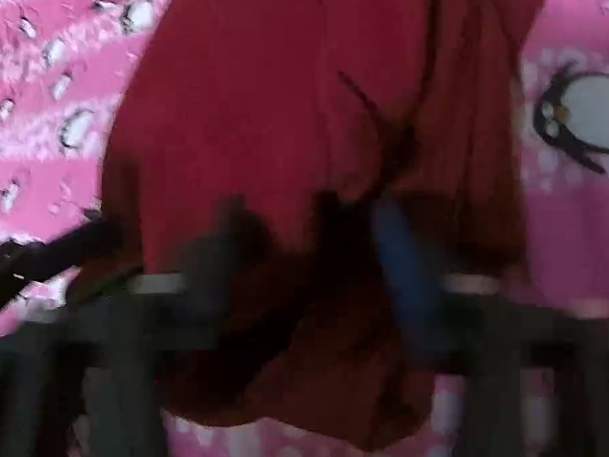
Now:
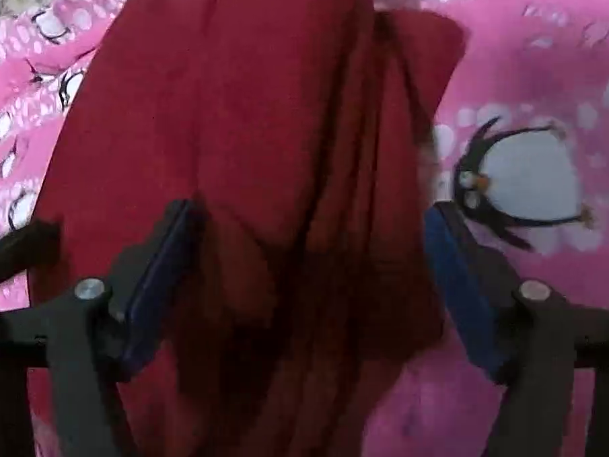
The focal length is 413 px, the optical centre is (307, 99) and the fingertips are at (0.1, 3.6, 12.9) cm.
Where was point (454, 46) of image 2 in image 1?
out of view
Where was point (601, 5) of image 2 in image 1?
out of view
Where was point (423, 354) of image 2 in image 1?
[509, 267]
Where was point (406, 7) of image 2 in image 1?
out of view
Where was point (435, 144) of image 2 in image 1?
[521, 77]
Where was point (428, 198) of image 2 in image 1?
[514, 123]
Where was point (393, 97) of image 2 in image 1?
[490, 30]
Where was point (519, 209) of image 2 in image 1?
[594, 138]
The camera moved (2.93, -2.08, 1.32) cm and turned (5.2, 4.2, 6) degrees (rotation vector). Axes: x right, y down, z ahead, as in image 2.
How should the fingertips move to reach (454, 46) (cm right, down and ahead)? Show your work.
Same point in image 1: out of view, so can't triangulate
Depth ≈ 17.1 cm
Right of the camera ≈ 6.4 cm
Down from the camera ≈ -2.3 cm
Offset = (right, down, depth) − fingertips = (6.4, -2.3, 17.1) − (0.1, 3.6, 12.9) = (6.3, -5.9, 4.2) cm
Between the fingers? no
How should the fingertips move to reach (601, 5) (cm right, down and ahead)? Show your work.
Same point in image 1: out of view, so can't triangulate
Depth ≈ 15.2 cm
Right of the camera ≈ 13.6 cm
Down from the camera ≈ -4.3 cm
Offset = (right, down, depth) − fingertips = (13.6, -4.3, 15.2) − (0.1, 3.6, 12.9) = (13.5, -7.9, 2.3) cm
Between the fingers? no
